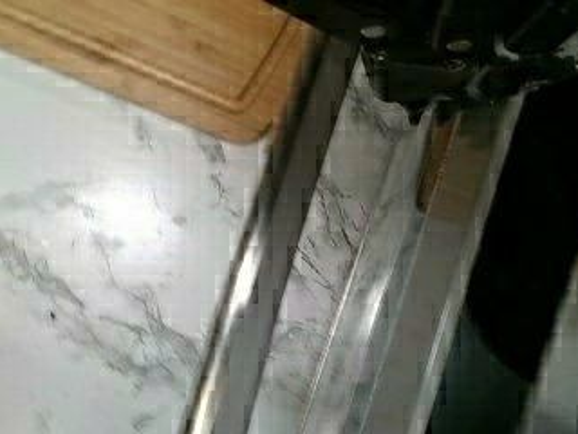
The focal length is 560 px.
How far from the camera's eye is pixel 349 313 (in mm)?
330

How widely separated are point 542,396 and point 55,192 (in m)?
0.281

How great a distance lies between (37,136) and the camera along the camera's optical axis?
33.4 cm

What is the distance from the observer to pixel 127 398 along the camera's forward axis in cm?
34.2

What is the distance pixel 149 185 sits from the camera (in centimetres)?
34.3

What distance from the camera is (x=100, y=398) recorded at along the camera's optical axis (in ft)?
1.116

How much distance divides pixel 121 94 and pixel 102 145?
34 millimetres

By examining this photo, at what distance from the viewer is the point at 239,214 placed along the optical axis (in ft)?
1.151

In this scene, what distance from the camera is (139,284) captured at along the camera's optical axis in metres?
0.343

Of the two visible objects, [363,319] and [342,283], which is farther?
[342,283]

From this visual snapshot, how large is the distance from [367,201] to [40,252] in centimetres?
19.6

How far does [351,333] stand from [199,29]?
7.77 inches

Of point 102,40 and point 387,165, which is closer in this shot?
point 102,40

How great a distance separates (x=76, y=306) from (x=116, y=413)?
6.8 cm

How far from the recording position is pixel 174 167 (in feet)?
1.133

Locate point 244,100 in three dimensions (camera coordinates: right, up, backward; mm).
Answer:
(-26, 69, -332)

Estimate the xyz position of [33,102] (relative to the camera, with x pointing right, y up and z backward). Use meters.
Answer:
(-0.146, 0.066, -0.334)

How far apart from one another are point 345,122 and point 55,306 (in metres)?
0.206

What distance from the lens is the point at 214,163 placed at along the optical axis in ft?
1.143

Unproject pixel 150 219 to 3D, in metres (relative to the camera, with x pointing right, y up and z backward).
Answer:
(-0.083, -0.002, -0.344)
